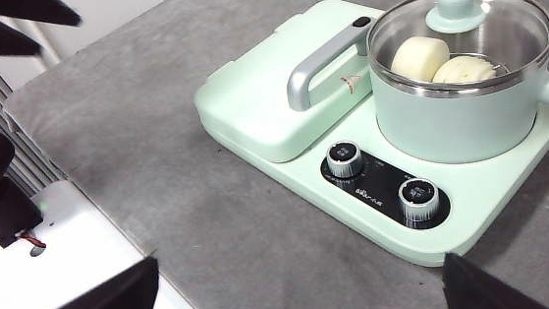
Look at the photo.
Q: The gripper must shift which way to line up with the steamer near (460,91), left or right?
A: Right
Q: How far does the steamer near (460,91) lie from the point of view of this shot? Round it.
A: About 14 inches
